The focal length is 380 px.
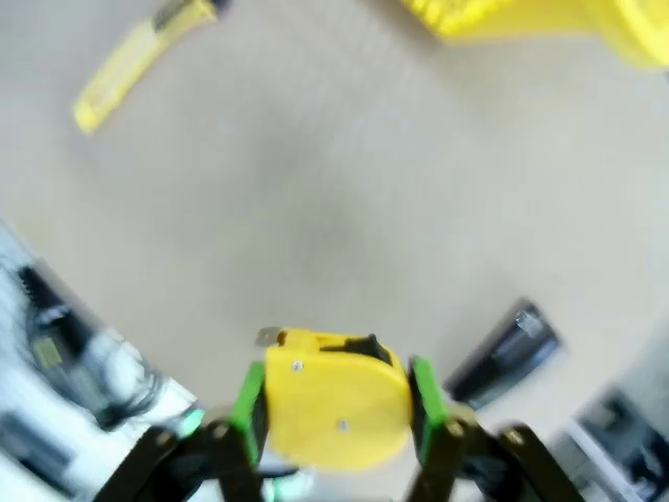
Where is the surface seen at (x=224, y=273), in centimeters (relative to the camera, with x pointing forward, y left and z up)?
(28.7, 8.6, -1.1)

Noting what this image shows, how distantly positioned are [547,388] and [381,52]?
0.391 m

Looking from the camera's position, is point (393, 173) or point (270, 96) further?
point (393, 173)

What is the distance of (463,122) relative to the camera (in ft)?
0.875

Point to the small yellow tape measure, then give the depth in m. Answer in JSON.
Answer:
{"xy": [338, 403], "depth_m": 0.122}

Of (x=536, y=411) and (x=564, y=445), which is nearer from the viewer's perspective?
(x=536, y=411)

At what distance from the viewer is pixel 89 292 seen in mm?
278

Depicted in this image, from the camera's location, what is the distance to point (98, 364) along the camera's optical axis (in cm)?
45.2

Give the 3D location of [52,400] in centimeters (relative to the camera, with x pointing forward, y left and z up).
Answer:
(46.7, 46.2, -22.9)

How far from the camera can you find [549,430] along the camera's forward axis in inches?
16.04

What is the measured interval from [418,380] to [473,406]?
0.797 feet

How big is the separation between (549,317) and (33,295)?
2.007 ft

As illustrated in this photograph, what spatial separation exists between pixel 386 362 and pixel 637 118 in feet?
1.227

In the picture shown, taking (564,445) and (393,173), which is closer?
(393,173)

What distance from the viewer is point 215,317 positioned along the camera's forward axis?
29.9cm

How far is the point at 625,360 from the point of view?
39.0 centimetres

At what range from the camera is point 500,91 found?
26.0 cm

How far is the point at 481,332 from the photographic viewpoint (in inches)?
13.16
